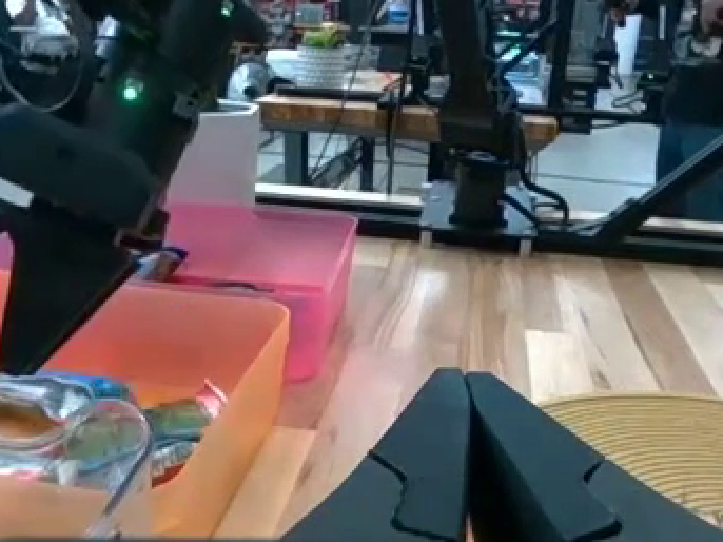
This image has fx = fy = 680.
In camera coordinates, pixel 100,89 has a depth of 31.4 cm.
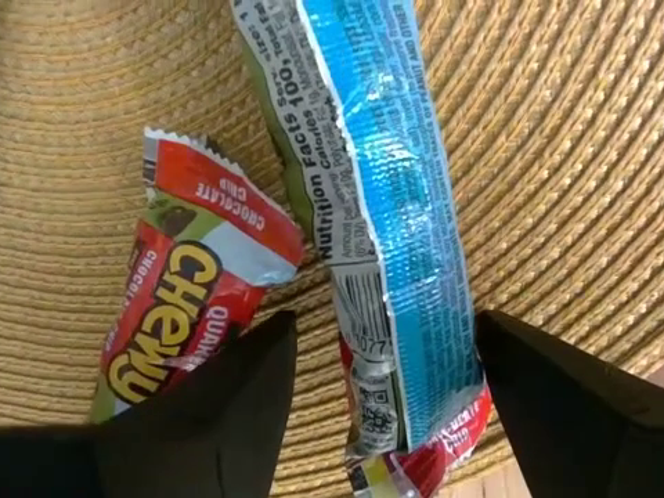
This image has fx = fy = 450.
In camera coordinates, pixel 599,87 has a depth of 9.5 cm.
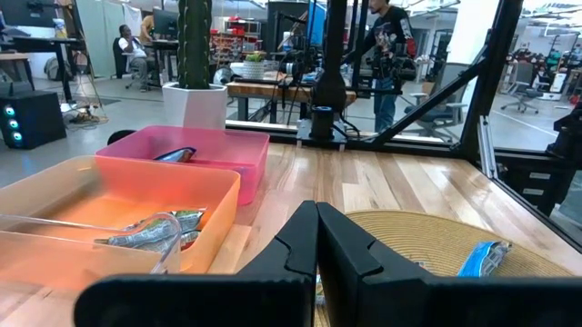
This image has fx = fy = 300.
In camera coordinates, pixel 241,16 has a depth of 379.7 cm.
